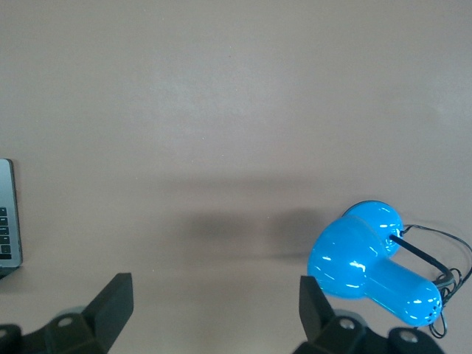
<question>Distance between end-effector fingertips and the lamp at (351, 265) in inches? Number only.</question>
<answer>9.2</answer>
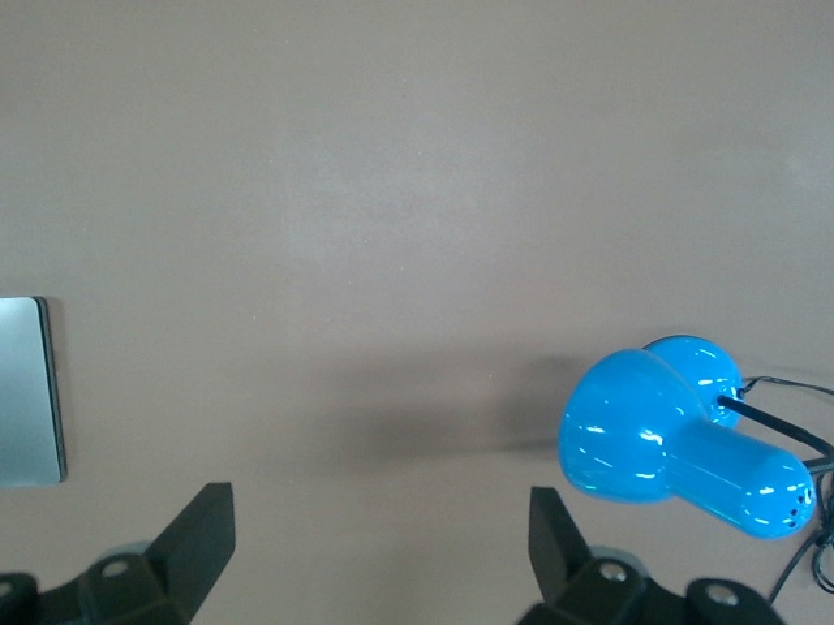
<question>Distance between end-effector fingertips and the lamp in inches? Number only.</question>
<answer>8.8</answer>
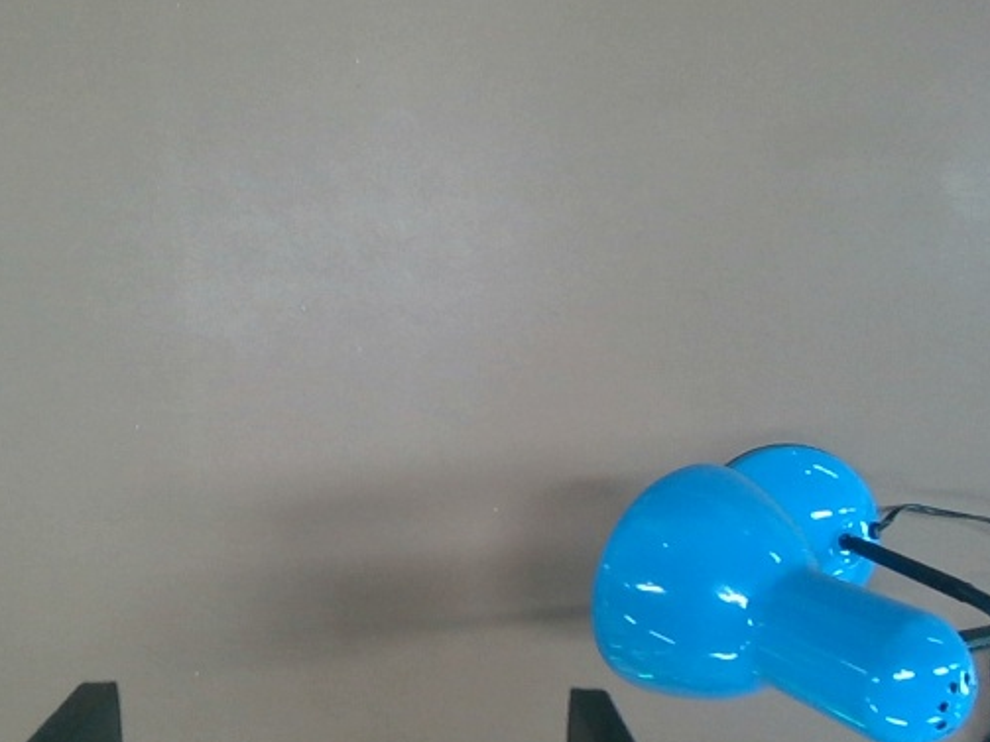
<question>Distance between end-effector fingertips and the lamp in inches? Number only.</question>
<answer>8.7</answer>
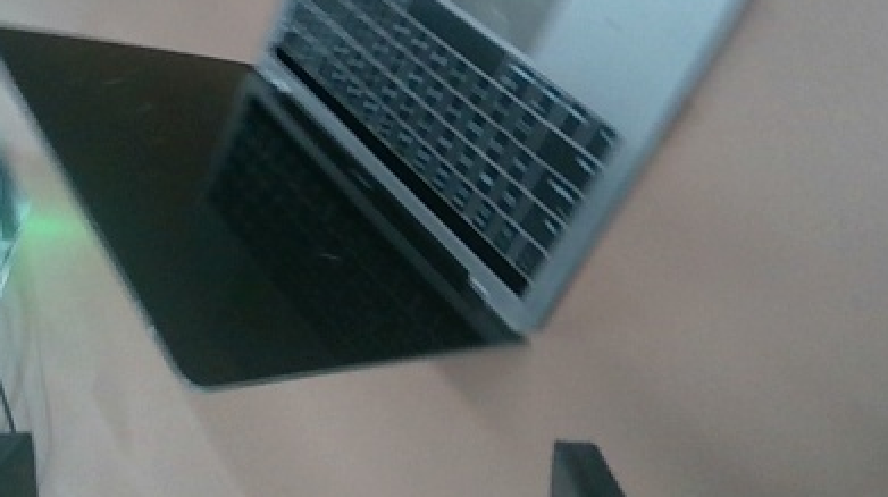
<question>Distance between end-effector fingertips and the keyboard at (503, 155) in inches? Number only.</question>
<answer>13.0</answer>
